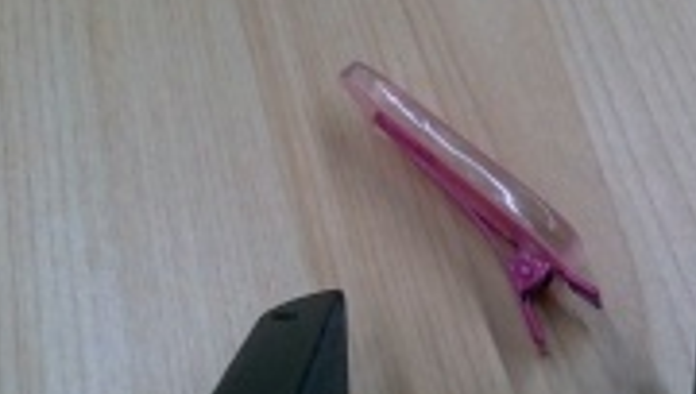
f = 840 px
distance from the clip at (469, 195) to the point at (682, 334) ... 1.4 in
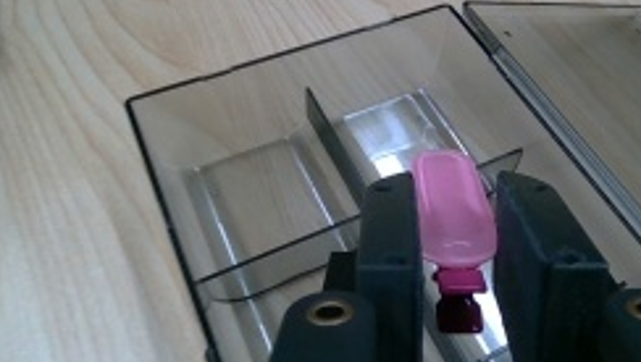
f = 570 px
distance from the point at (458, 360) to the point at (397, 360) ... 4.6 in
